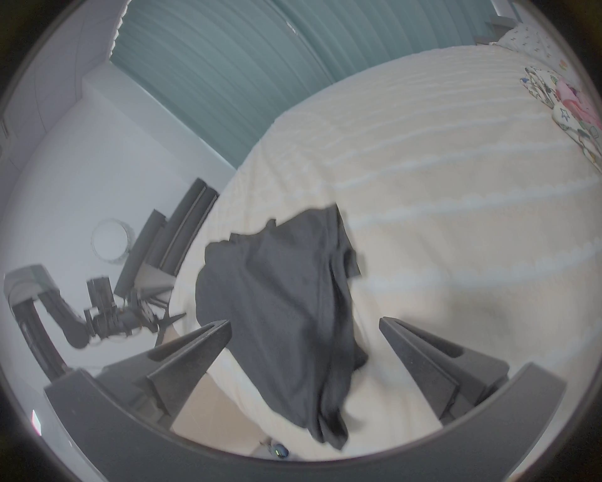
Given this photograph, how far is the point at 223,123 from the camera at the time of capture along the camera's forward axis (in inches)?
59.98

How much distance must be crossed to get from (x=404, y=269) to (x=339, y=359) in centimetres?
9.6

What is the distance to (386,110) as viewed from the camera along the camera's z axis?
0.277 meters

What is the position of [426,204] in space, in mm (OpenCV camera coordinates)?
(135, -40, 145)

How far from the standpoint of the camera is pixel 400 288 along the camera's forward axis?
12.7cm

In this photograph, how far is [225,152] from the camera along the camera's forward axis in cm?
190.6

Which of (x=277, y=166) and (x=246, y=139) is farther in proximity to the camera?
(x=246, y=139)

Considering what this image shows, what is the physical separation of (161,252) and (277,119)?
5.685 feet

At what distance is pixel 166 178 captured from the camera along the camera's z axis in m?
1.645

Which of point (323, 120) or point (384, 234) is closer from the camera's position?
point (384, 234)

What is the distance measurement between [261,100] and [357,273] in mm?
1851

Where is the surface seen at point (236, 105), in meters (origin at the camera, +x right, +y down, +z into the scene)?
(-0.675, -1.420, 1.324)

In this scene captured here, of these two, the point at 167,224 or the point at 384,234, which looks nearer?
the point at 384,234

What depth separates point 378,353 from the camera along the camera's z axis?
11.0 cm

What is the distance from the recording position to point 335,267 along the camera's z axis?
0.503 ft

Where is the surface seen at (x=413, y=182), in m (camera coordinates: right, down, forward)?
(0.136, -0.072, 0.165)

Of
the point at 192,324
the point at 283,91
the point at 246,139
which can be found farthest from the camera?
the point at 246,139

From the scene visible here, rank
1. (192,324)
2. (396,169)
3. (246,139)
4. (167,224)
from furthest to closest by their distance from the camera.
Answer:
(246,139) > (167,224) > (192,324) > (396,169)

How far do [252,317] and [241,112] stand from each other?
1.994 m

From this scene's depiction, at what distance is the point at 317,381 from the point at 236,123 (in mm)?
2157

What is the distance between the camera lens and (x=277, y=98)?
1.227 metres

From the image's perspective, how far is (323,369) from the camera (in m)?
0.106

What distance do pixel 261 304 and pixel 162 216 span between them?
198.1cm
